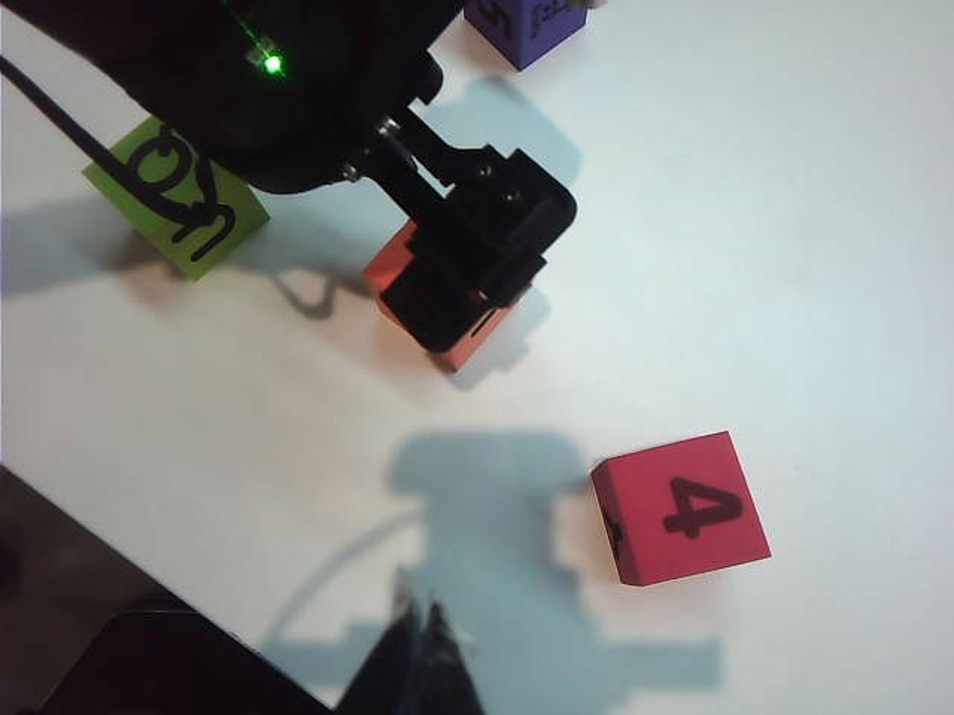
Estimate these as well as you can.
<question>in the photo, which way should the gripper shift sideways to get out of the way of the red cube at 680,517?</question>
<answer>left</answer>
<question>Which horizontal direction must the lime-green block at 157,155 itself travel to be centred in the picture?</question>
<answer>right</answer>
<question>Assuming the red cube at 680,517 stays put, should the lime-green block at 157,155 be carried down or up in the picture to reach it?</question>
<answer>down</answer>
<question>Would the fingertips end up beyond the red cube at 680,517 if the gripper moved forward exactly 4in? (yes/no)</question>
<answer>no</answer>
